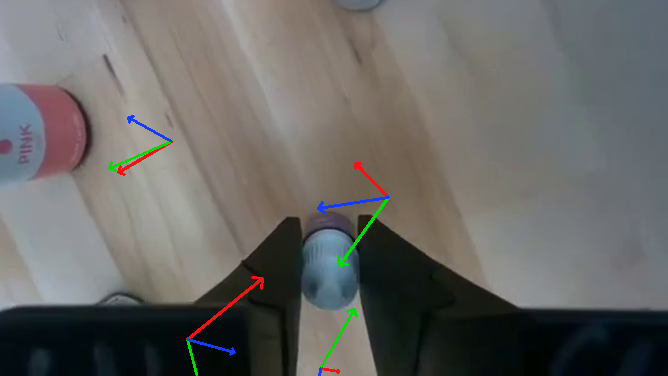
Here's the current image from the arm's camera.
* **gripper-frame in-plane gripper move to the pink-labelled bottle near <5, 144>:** Left 9.8 centimeters / up 2.4 centimeters
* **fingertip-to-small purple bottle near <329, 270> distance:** 2.3 centimeters
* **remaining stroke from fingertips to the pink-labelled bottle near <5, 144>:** 1.0 centimeters
